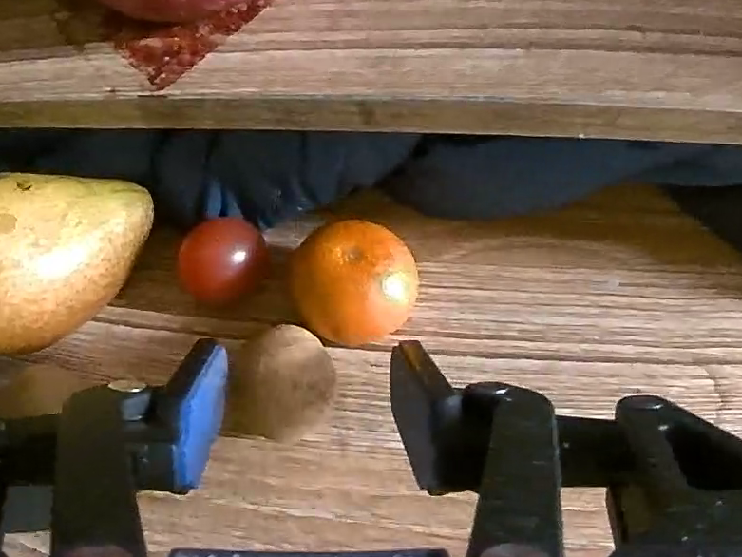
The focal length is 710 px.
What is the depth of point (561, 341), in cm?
17.5
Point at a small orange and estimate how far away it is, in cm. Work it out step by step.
Position in the image: (350, 272)
Endpoints: (326, 225), (382, 337)
Size in pixels = √((382 - 326)² + (337 - 225)²) = 125 px
True size ≈ 3.2 cm
Distance from the camera = focal length × true size / size in pixels = 710 × 3.2 / 125 = 18.2 cm
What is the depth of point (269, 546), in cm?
16.0
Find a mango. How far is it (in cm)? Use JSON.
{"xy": [12, 259], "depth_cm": 17.1}
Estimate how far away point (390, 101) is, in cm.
14.9
